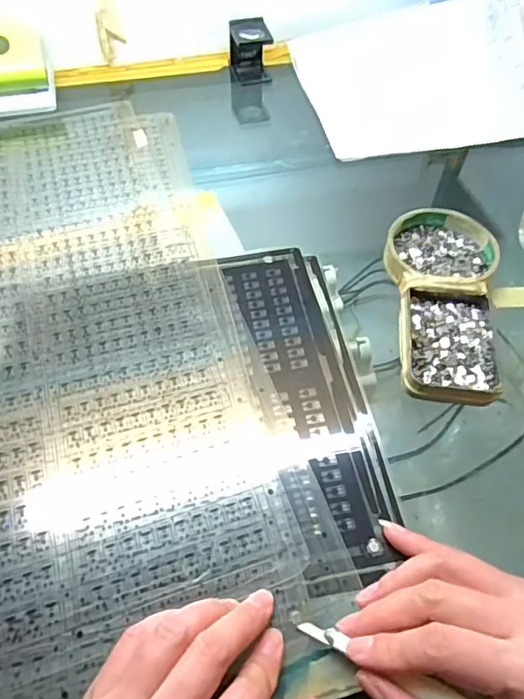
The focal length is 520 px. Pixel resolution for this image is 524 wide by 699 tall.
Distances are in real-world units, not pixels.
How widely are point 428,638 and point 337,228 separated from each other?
1.881 feet

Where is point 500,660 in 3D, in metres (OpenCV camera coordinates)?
(0.094, 0.123, 0.207)

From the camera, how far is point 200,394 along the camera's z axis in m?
0.343

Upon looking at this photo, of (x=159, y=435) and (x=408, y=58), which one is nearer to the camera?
(x=159, y=435)

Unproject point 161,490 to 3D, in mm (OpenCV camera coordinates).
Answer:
(-58, 82, 304)

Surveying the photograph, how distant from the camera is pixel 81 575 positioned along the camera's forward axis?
0.276 m

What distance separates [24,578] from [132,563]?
0.056 metres

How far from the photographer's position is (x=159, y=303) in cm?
39.2

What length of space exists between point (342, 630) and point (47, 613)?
0.148 meters

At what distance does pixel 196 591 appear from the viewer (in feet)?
0.899

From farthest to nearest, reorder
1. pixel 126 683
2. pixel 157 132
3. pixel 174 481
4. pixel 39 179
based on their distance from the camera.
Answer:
1. pixel 157 132
2. pixel 39 179
3. pixel 174 481
4. pixel 126 683

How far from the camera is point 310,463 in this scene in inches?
12.38

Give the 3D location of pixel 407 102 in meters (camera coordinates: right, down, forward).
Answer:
(0.170, -0.288, 0.610)

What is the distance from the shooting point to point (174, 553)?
11.17 inches

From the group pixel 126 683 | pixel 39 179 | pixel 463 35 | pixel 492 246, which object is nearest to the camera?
pixel 126 683

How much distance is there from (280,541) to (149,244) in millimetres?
259

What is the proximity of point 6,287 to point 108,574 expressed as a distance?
0.235 metres

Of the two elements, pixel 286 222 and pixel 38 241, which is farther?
pixel 286 222

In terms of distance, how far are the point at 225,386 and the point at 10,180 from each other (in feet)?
1.004

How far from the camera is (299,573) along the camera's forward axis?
27.9cm

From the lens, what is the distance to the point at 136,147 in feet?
1.691

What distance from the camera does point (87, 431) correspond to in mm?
327

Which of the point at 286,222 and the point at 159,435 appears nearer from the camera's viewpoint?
the point at 159,435
